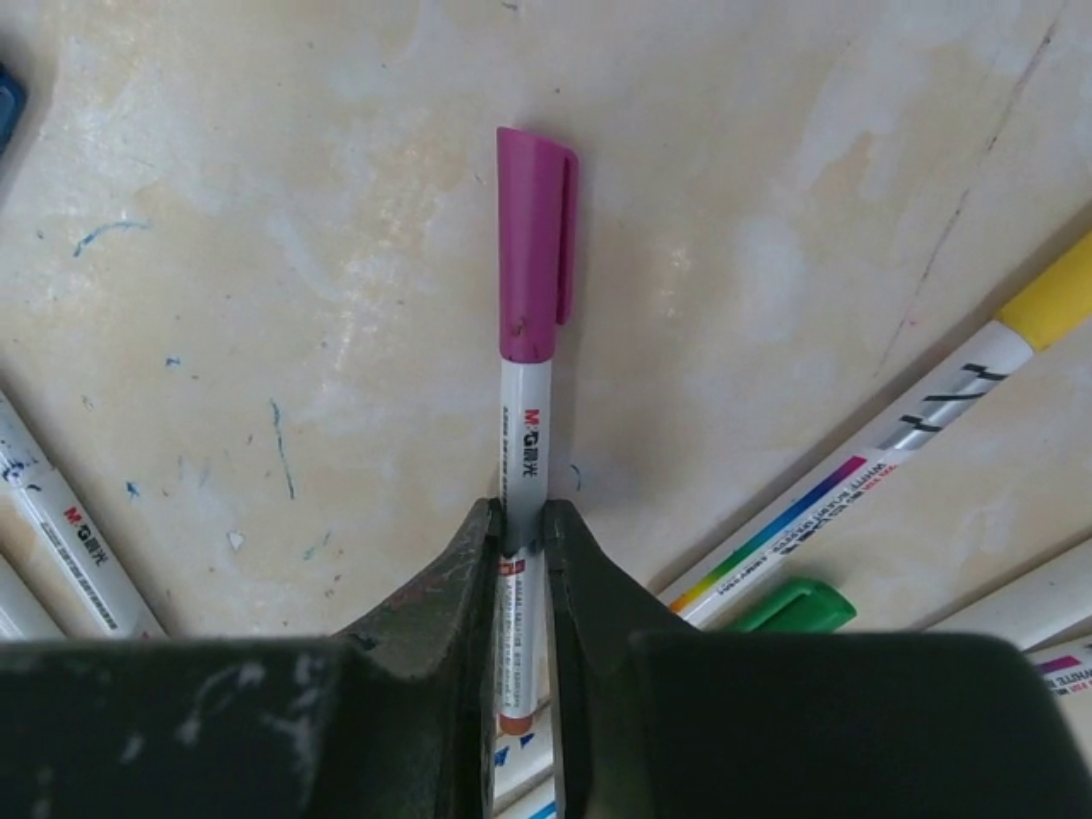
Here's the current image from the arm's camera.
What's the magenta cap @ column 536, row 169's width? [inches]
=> Around 0.6 inches, I'd say.
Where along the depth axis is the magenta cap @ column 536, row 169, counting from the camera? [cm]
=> Roughly 11.6 centimetres.
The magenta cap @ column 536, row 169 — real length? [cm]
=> That's around 4.1 centimetres.
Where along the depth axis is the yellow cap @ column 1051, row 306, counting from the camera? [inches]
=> It's roughly 4.9 inches from the lens.
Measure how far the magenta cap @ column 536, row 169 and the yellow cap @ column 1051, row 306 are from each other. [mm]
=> About 99 millimetres.
